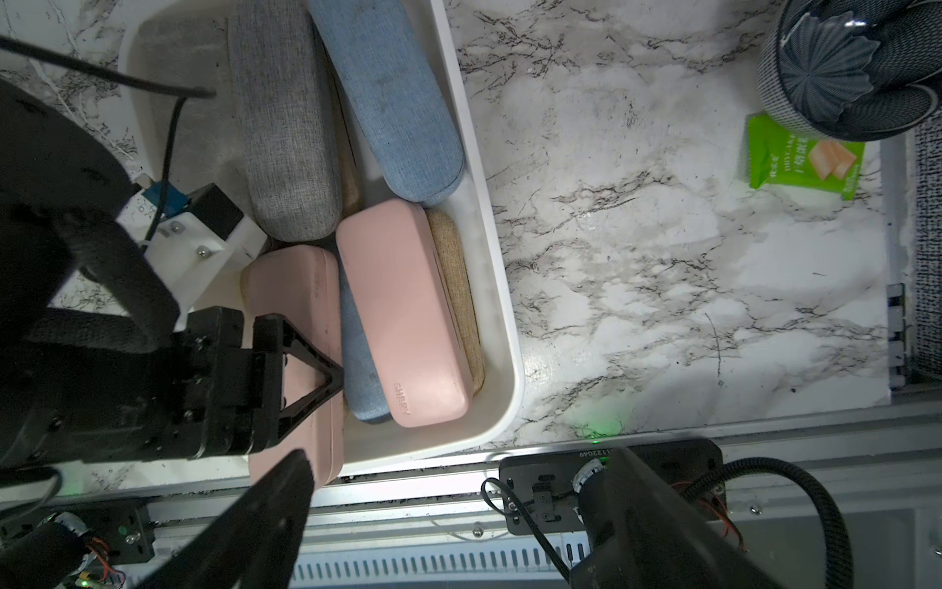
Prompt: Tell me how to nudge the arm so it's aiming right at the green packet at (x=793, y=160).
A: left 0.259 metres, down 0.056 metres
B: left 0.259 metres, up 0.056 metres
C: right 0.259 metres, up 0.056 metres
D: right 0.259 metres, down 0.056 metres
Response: C

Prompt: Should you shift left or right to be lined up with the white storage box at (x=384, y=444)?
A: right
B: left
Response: B

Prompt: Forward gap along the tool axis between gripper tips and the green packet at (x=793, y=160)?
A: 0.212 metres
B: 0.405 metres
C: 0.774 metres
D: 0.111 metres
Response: A

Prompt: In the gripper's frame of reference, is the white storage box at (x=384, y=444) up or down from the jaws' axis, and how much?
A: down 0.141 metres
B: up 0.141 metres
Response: A

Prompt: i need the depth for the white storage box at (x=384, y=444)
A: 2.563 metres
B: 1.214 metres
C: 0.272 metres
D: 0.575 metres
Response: C

